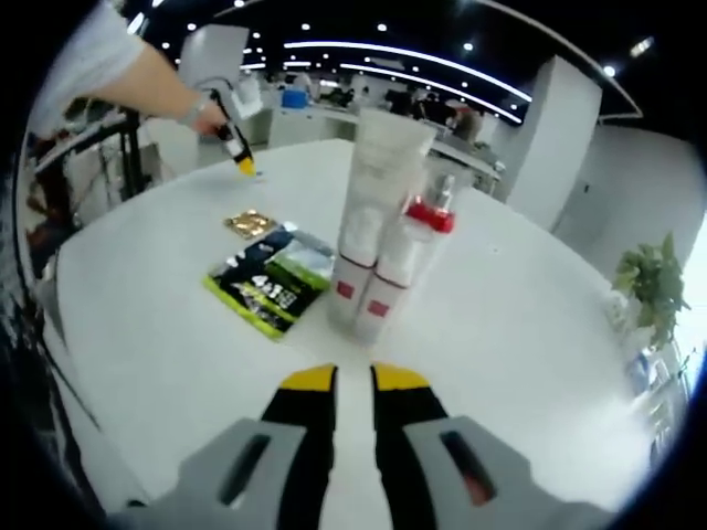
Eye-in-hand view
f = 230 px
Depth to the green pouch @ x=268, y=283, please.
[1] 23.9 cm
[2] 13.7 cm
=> 1
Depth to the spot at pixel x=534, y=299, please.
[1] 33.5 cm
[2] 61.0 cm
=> 1
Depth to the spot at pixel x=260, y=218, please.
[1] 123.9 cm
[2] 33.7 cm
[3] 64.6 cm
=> 2
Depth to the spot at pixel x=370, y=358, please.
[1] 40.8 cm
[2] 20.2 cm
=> 2
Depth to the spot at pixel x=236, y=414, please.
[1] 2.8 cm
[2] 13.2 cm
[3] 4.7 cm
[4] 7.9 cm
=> 2
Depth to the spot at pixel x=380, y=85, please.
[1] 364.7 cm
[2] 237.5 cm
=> 1
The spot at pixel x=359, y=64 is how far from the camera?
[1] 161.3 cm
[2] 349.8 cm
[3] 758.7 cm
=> 2
